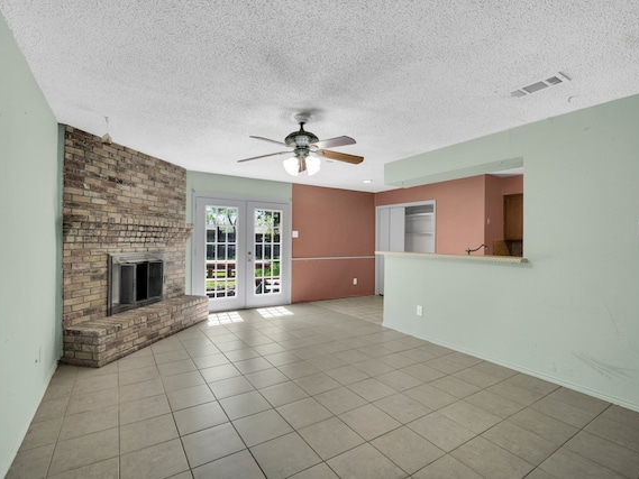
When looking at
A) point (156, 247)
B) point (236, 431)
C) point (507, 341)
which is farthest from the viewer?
point (156, 247)

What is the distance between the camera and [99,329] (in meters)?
3.25

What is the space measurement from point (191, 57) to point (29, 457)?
8.54 feet

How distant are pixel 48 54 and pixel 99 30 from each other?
52 cm

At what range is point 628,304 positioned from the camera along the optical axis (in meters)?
2.61

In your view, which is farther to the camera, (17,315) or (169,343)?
(169,343)

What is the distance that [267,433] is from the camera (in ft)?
7.07

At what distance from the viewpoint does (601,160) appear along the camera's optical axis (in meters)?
2.76

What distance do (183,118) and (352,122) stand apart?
163 cm

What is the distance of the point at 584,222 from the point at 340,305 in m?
4.33

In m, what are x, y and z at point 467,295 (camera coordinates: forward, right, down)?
(3.77, 1.71, 0.65)

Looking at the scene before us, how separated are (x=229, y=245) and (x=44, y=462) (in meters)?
4.12

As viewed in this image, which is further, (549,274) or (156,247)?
(156,247)

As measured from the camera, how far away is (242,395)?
2.68 metres

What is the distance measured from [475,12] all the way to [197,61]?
1639 mm

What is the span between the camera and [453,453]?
1.99 meters

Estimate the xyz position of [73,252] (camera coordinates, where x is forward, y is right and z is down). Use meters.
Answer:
(3.37, -2.62, 0.14)

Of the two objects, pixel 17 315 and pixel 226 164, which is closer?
pixel 17 315

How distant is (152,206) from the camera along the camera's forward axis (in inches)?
180

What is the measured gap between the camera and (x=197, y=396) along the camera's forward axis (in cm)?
265

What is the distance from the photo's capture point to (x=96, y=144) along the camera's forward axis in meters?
3.60

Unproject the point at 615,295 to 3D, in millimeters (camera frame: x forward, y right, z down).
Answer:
(2676, 2400, 455)

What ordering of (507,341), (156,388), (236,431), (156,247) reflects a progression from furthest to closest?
(156,247) → (507,341) → (156,388) → (236,431)
